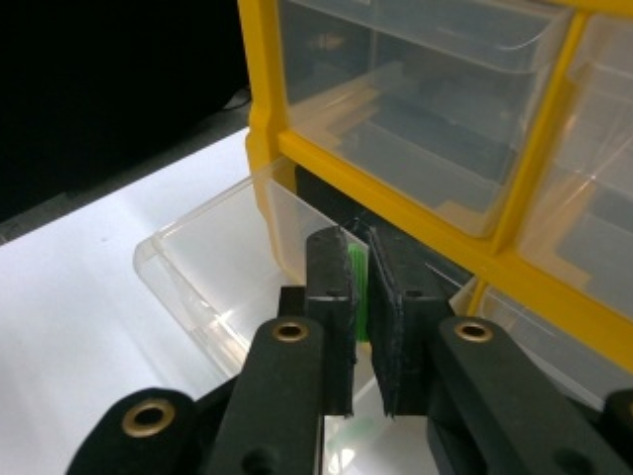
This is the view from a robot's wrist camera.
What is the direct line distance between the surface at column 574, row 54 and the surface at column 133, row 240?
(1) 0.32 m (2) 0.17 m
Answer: (1)
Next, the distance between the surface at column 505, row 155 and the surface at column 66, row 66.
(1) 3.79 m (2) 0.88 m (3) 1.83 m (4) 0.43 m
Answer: (2)
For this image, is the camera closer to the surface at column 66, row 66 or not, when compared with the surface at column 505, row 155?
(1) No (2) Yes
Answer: (1)
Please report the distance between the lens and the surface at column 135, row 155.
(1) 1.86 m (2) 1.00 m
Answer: (2)
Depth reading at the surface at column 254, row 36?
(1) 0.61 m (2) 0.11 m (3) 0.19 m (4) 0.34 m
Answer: (3)
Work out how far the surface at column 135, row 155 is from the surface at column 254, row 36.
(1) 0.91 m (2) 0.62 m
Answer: (1)
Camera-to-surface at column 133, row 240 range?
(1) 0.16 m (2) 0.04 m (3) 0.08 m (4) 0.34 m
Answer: (4)
